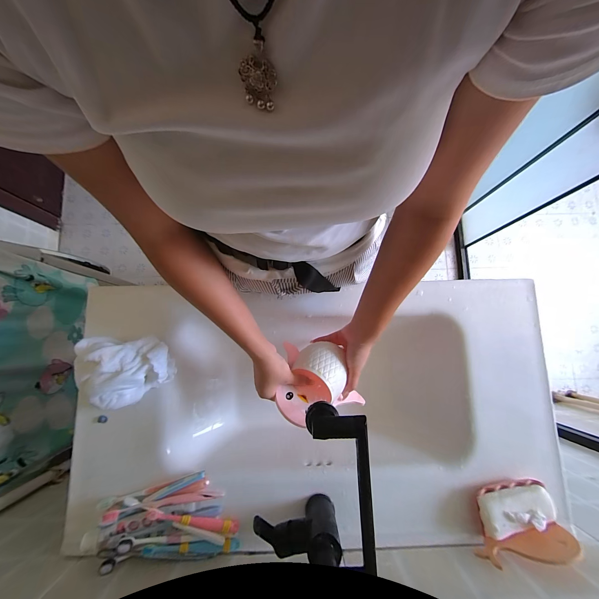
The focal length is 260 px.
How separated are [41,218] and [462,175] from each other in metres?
1.809

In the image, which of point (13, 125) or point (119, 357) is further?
point (119, 357)

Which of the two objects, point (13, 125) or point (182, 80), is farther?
point (13, 125)

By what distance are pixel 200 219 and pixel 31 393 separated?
0.786 metres

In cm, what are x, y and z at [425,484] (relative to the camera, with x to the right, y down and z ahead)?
(23.4, 34.2, 48.7)

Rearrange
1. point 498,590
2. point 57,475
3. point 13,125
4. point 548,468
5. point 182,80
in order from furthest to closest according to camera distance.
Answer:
point 57,475, point 548,468, point 498,590, point 13,125, point 182,80

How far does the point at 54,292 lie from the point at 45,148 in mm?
736

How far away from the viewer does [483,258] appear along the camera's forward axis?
1475mm

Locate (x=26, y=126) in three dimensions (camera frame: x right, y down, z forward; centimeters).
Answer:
(-17.0, -10.8, 16.3)

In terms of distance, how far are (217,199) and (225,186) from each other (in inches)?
0.54

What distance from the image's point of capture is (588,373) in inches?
52.02

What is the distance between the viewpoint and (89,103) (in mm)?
139

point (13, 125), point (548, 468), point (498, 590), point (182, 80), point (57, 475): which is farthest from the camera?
point (57, 475)

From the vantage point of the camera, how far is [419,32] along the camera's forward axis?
0.118 meters

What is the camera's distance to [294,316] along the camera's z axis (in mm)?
540

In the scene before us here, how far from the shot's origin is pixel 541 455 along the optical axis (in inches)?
18.64

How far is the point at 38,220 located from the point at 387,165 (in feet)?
5.818

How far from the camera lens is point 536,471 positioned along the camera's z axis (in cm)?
47.0

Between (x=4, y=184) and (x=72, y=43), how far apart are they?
1628 millimetres

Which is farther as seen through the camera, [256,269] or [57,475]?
[57,475]

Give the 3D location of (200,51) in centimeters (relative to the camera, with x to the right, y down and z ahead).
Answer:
(-4.8, -12.1, 12.8)

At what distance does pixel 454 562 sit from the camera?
0.411 meters

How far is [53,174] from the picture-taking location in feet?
4.493
